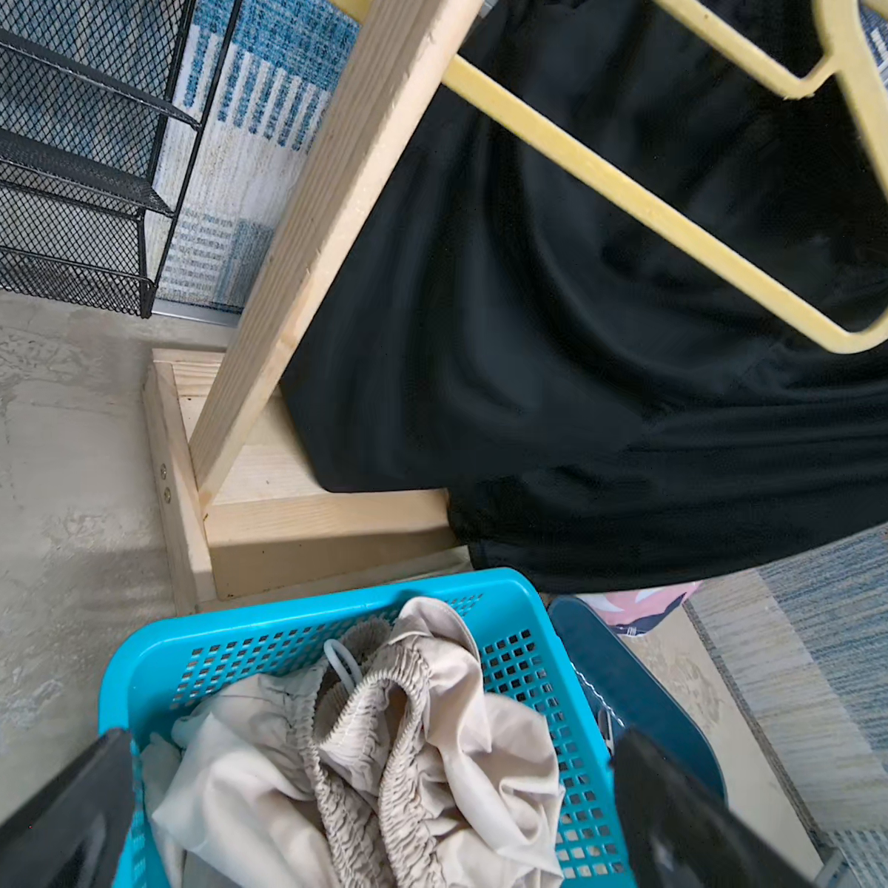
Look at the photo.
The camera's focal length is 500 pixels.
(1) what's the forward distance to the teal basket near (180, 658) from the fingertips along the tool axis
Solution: Still 136 mm.
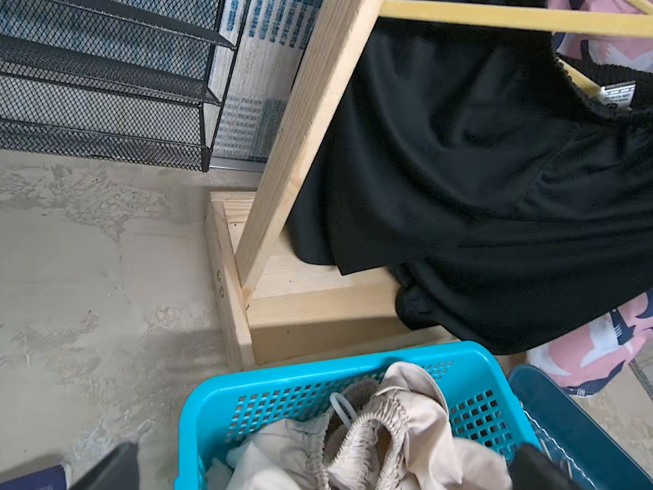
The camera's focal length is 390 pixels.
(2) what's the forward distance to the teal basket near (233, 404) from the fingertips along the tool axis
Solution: Still 156 mm.
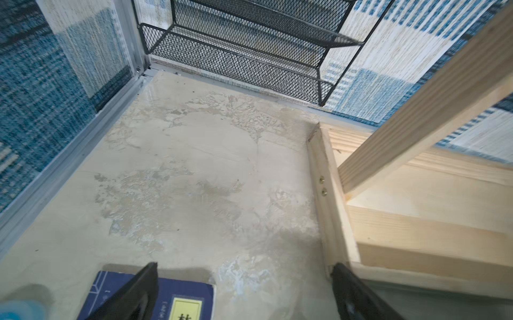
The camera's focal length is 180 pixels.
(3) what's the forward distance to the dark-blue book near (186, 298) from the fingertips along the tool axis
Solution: Still 43 mm.
